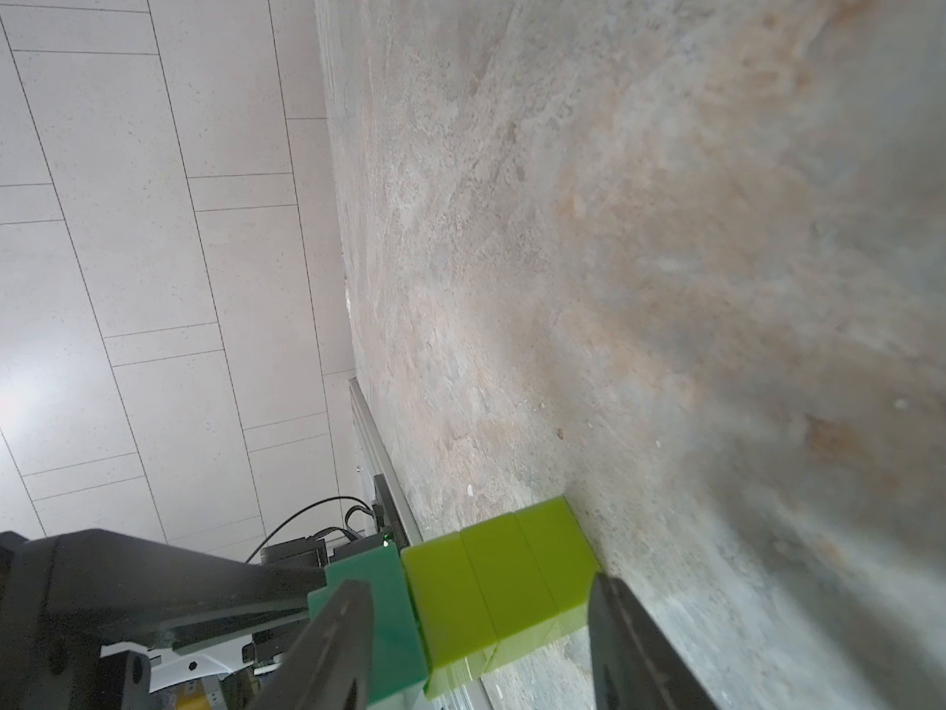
From fingertips to the green brick at pixel <444, 588>, what's the distance? Measure in centimetres. Roughly is fine. Reply in plain English.
Answer:
5 centimetres, roughly.
